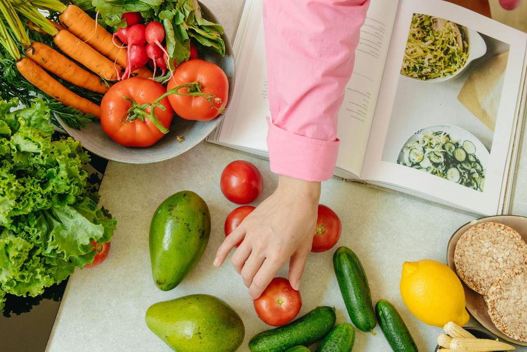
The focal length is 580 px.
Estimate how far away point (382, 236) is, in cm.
79.6
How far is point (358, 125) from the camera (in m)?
0.789
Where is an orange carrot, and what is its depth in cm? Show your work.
Pixel: (54, 87)
Endpoints: (16, 62), (98, 116)
Size in pixels = √((98 - 16)² + (116 - 62)²) = 98 px
Real size ≈ 12.0 cm
Depth = focal length × real size / size in pixels = 580 × 12.0 / 98 = 71.0 cm
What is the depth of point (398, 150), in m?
0.793
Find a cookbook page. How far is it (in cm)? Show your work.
Pixel: (447, 104)
Endpoints: (441, 201), (453, 5)
Size in pixels = √((453 - 441)² + (201 - 5)²) = 196 px
Real size ≈ 27.8 cm
Depth = focal length × real size / size in pixels = 580 × 27.8 / 196 = 82.3 cm
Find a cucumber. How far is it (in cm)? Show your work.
Pixel: (295, 332)
Endpoints: (250, 349), (335, 316)
Size in pixels = √((335 - 250)² + (349 - 316)²) = 91 px
Real size ≈ 11.5 cm
Depth = focal length × real size / size in pixels = 580 × 11.5 / 91 = 73.3 cm
